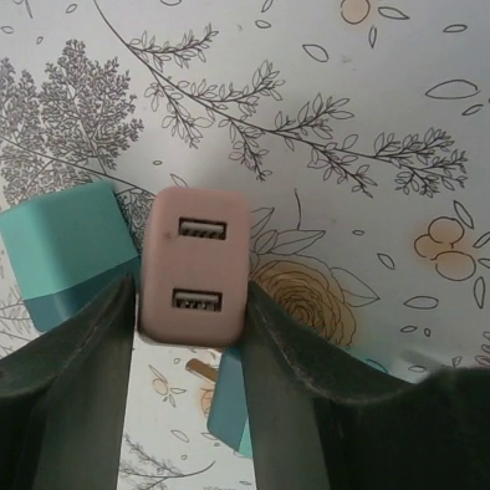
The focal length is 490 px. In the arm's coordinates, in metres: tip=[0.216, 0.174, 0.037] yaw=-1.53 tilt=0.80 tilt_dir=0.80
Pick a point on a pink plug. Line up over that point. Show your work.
Pink plug: pixel (192, 241)
Going straight down, the gripper lands at: (230, 262)
Offset right in the picture ≈ 0.012 m, after correcting for the viewing angle (in raw pixels, the point is left of the landing spot)
Offset up in the picture ≈ 0.022 m
Picture right, in the arm's axes = (cos(yaw), sin(yaw)) = (cos(-1.53), sin(-1.53)) = (0.041, -0.999)
Picture up, in the arm's axes = (-sin(yaw), cos(yaw)) = (0.999, 0.041)
Move = offset right · picture right + offset up · picture up = 0.012 · (0.041, -0.999) + 0.022 · (0.999, 0.041) = (0.022, -0.011) m
New position = tip + move = (0.216, 0.174) + (0.022, -0.011) = (0.238, 0.163) m
Distance to move = √(0.022² + (-0.011)²) = 0.025 m
Lined up to begin with (within 0.02 m)? 0.025 ≥ 0.02, so no
